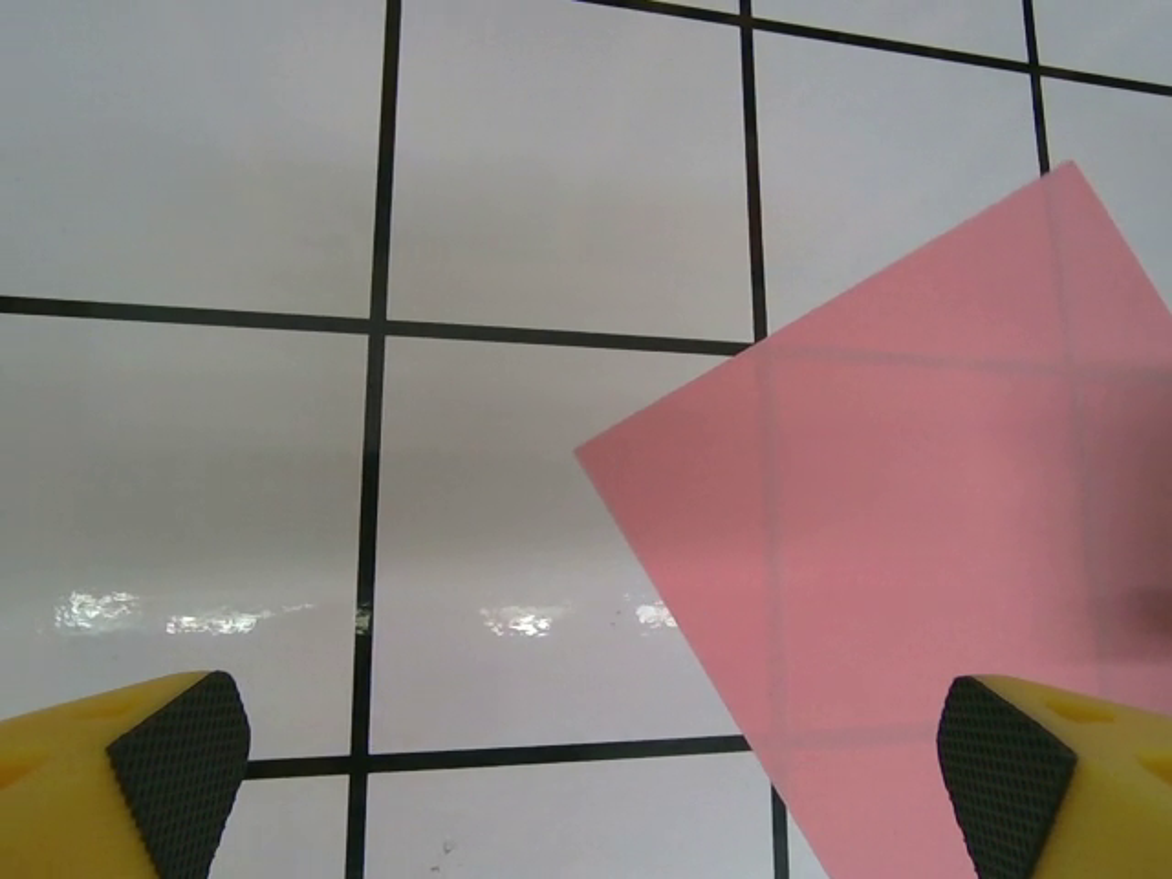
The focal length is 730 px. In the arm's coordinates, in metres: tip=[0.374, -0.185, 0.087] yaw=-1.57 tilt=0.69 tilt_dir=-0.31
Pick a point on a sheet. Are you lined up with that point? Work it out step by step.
Sheet: at (916, 531)
Going straight down, the gripper lands at: (510, 651)
Error right in the picture ≈ 0.110 m
Error up in the picture ≈ 0.029 m
Picture right, in the arm's axes = (cos(yaw), sin(yaw)) = (cos(-1.57), sin(-1.57)) = (0.001, -1.000)
Picture up, in the arm's axes = (-sin(yaw), cos(yaw)) = (1.000, 0.001)
Move = error right * picture right + error up * picture up = 0.110 * (0.001, -1.000) + 0.029 * (1.000, 0.001) = (0.029, -0.110) m
Target = tip + move = (0.374, -0.185) + (0.029, -0.110) = (0.403, -0.295) m
Distance to move = sqrt(0.029^2 + (-0.110)^2) = 0.114 m
Lined up (within 0.02 m)? 0.114 >= 0.02, so no
